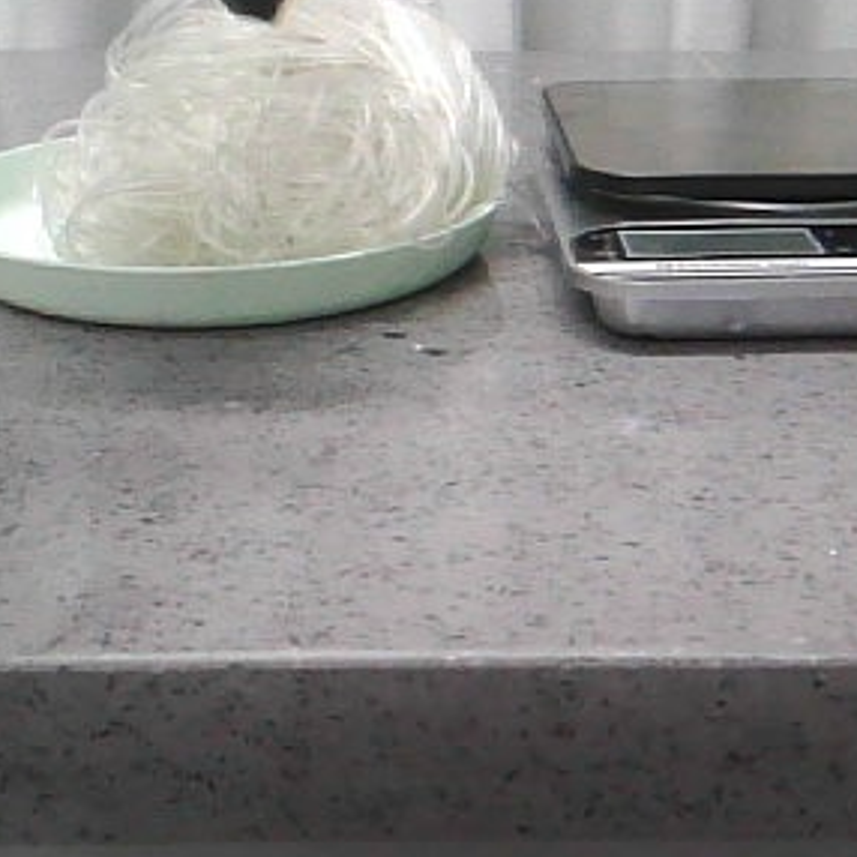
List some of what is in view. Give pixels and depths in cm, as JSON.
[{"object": "silver black kitchen scale", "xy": [789, 208], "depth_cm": 43.2}]
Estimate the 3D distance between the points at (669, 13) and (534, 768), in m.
0.674
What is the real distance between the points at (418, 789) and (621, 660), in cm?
4.5
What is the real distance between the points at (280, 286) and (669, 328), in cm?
10.5
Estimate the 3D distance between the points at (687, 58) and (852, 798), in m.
0.649
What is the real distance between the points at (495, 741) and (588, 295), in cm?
15.8
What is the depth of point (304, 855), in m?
0.297
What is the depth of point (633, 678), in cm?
26.1
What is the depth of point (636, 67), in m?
0.908
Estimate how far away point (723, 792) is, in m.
0.270
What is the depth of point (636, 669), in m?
0.260
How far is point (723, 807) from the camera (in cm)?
27.1
